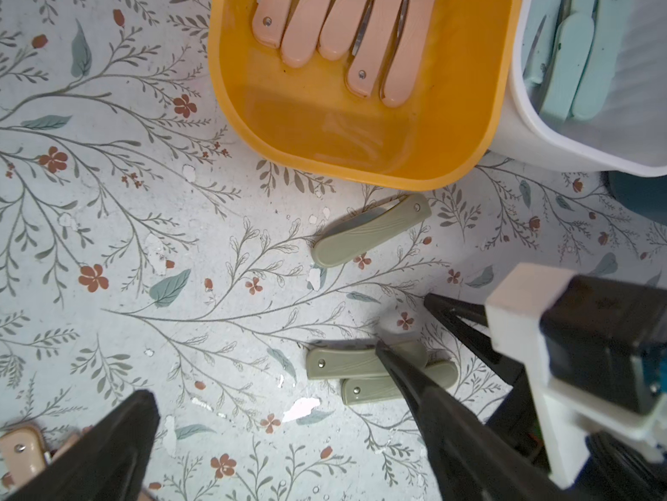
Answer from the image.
Input: Report fingertip-to-single sage-green knife @ (372, 230) range. [cm] Answer in JSON.
Output: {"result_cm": 15.0}
